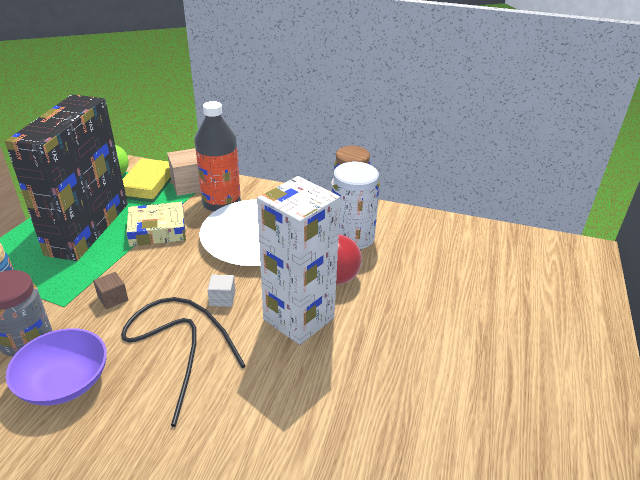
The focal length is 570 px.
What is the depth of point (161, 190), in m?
1.053
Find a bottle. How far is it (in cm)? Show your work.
Pixel: (217, 159)
Edge pixels: (211, 102), (223, 206)
Apparent size = √((223 − 211)² + (206 − 102)²) = 105 px
Actual size ≈ 18.1 cm
Distance = focal length × actual size ÷ apparent size = 570 × 18.1 ÷ 105 = 98.3 cm
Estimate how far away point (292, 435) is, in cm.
65.5
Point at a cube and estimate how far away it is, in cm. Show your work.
Pixel: (184, 171)
Edge pixels: (181, 150), (187, 193)
Apparent size = √((187 − 181)² + (193 − 150)²) = 43 px
Actual size ≈ 7.9 cm
Distance = focal length × actual size ÷ apparent size = 570 × 7.9 ÷ 43 = 104.7 cm
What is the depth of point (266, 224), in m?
0.691
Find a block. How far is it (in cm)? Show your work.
Pixel: (110, 290)
Edge pixels: (105, 275), (116, 304)
Apparent size = √((116 − 105)² + (304 − 275)²) = 31 px
Actual size ≈ 4.4 cm
Distance = focal length × actual size ÷ apparent size = 570 × 4.4 ÷ 31 = 80.9 cm
